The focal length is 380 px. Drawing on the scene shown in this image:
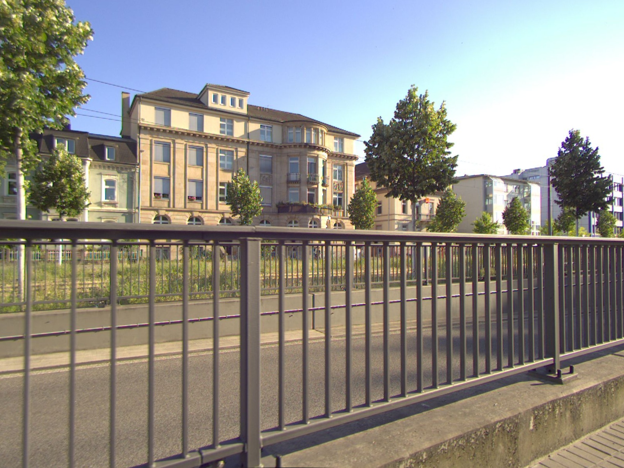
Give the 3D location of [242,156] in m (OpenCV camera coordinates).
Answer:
(-8.18, -8.70, 44.69)

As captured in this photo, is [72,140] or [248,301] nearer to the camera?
[248,301]

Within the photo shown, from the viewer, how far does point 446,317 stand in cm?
973

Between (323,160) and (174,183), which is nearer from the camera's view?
(174,183)

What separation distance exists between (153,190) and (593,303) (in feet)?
144

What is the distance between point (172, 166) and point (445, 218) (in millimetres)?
27860

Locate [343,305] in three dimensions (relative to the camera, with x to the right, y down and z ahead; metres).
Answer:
(0.67, 1.49, 8.32)

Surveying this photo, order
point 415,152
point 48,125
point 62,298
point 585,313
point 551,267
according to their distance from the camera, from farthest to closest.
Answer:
1. point 415,152
2. point 48,125
3. point 62,298
4. point 585,313
5. point 551,267

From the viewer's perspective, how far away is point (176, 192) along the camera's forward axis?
1594 inches

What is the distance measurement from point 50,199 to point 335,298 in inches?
653

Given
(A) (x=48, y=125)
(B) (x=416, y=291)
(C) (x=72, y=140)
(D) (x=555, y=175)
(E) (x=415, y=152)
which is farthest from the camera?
(C) (x=72, y=140)

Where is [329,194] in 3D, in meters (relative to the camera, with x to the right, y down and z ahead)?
(2.31, -5.00, 51.32)

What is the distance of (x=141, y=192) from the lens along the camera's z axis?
38572 mm

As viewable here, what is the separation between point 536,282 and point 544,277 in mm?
96

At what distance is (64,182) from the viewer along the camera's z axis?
17664 millimetres

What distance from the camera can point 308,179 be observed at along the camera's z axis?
154 ft

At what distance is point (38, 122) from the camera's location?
22.7 feet

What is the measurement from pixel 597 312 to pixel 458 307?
7.40 metres

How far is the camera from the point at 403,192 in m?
11.9

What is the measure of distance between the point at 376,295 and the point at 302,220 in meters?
37.6

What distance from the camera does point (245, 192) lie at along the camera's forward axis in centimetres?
2377

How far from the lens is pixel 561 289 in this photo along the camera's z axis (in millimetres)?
2921

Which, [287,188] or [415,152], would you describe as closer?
[415,152]
